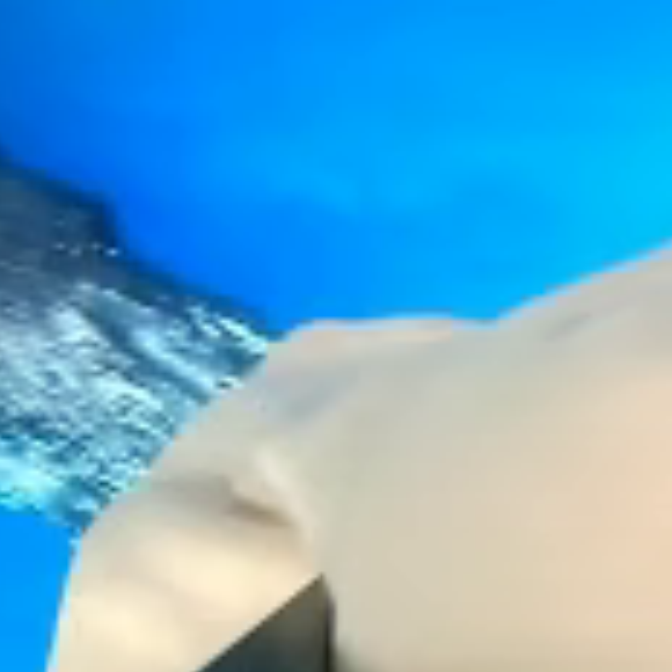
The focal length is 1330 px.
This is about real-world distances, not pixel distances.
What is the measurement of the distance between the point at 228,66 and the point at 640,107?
0.173m

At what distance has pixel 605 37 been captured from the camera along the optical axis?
0.483 metres

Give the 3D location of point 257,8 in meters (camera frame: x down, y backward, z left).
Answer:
(-0.134, -0.543, 0.032)

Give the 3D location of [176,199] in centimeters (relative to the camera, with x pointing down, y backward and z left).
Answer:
(-5.9, -57.6, 6.9)

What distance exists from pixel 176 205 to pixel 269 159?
0.050 m

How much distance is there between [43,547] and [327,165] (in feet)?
0.704

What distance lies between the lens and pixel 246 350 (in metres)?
0.548

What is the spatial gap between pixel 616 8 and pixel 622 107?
3.5 cm

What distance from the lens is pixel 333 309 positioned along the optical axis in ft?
1.785

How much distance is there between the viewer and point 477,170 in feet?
1.680

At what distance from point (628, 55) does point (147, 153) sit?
0.213 meters

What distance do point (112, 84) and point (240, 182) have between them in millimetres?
76

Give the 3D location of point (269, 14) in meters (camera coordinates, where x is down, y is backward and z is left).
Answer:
(-0.131, -0.540, 0.027)

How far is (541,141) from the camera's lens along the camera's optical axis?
0.499 meters

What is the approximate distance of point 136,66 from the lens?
1.882ft

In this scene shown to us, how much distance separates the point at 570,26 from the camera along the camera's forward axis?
0.487 meters

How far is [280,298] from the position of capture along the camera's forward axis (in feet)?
1.818

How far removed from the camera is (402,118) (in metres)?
0.523
